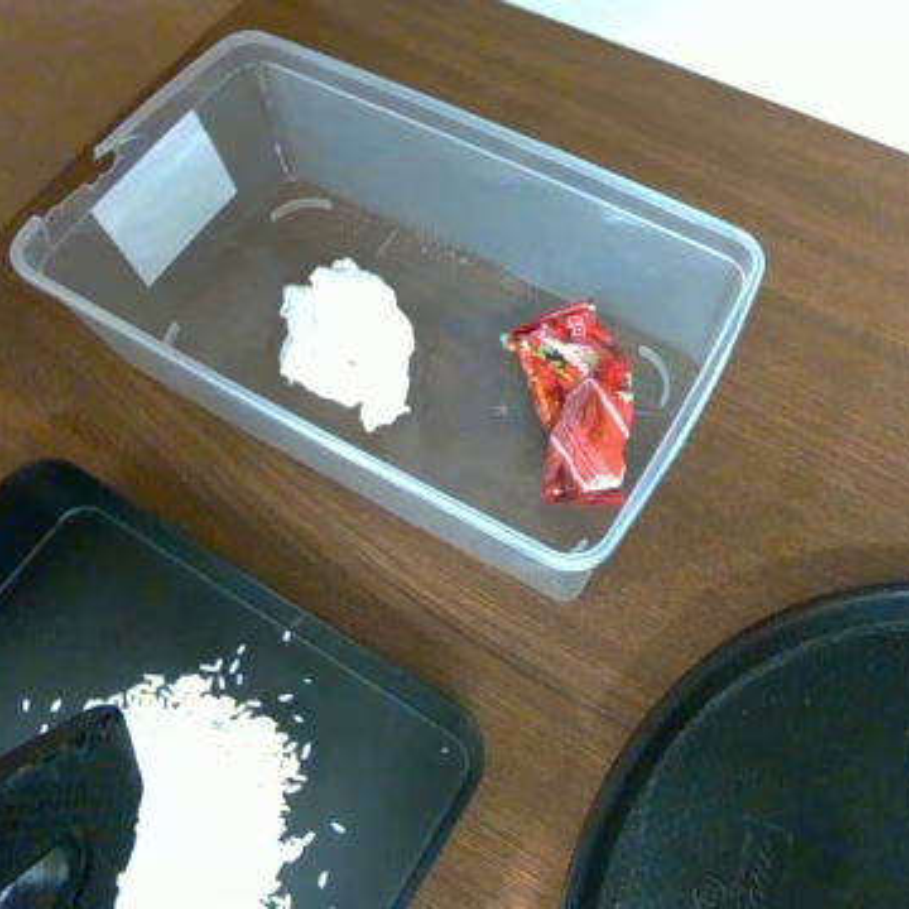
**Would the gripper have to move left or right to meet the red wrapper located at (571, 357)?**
Pretty sure it's right.

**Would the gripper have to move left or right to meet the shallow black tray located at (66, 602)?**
Pretty sure it's left.

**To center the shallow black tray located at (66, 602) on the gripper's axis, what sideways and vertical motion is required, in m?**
Go 0.234 m left and 0.168 m down.

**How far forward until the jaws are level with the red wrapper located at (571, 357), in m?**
Still 0.336 m.

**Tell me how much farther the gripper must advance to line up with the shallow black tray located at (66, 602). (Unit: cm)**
25.6 cm more.

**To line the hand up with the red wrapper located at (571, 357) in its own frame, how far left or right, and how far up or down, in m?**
Shift 0.014 m right and 0.070 m down.

